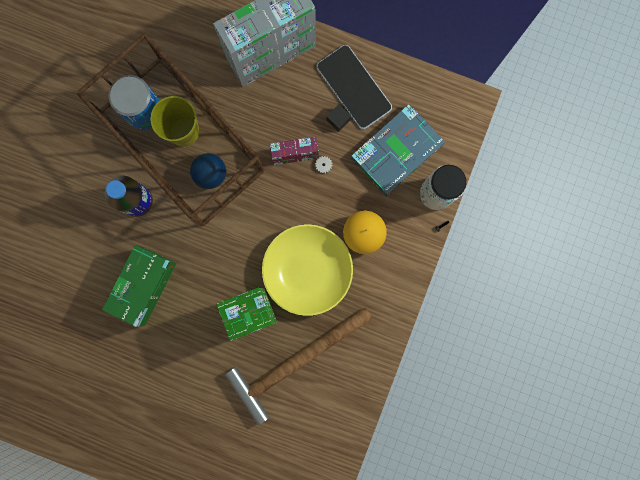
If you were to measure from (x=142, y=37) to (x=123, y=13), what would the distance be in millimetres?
182

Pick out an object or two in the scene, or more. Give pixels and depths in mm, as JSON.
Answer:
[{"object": "ball", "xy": [208, 171], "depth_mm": 1346}, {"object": "bottle", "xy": [128, 196], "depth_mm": 1285}]

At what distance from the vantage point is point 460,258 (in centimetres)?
208.3

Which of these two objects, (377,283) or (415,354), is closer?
(377,283)

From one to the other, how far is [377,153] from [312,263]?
239 mm

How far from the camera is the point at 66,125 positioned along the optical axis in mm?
1420

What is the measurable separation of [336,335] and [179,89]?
555 millimetres

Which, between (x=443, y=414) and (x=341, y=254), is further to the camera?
(x=443, y=414)

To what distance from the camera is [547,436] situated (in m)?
2.044

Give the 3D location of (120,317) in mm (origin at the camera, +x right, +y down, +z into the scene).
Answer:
(-353, 137, 1317)

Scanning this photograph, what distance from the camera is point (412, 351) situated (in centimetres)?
206.3

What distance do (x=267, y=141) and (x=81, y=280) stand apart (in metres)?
0.437

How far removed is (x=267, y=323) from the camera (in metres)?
1.249

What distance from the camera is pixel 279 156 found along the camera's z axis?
1.345m

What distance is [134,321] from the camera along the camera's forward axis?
1.317 meters

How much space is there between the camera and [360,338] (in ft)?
4.550

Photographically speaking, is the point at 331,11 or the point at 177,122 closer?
the point at 177,122

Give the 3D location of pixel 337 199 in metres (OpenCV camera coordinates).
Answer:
(0.033, -0.077, 1.408)
